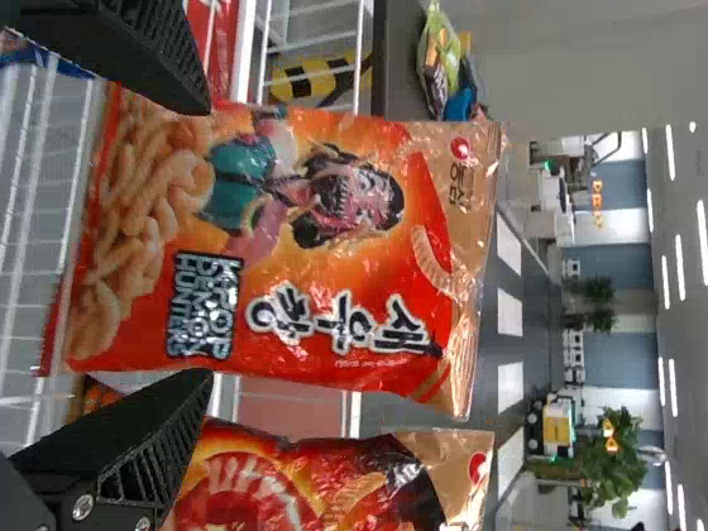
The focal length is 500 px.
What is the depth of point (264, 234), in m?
0.24
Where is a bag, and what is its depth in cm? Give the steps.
Location: (299, 245)
Edges: (83, 222), (482, 270)
Size in pixels = sqrt((482 - 83)**2 + (270 - 222)**2) = 402 px
Physical size ~ 20.9 cm
Distance = focal length * physical size / size in pixels = 500 * 20.9 / 402 = 26.0 cm
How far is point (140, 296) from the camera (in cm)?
23.5
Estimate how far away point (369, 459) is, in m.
0.23
